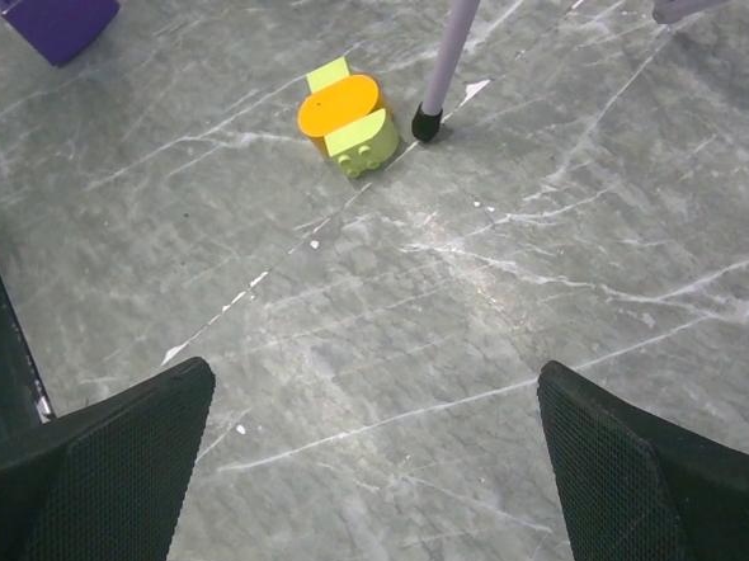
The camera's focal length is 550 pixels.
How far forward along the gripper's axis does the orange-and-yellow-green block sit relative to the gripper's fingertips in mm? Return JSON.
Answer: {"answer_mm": 271}
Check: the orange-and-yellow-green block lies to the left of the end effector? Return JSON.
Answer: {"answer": true}
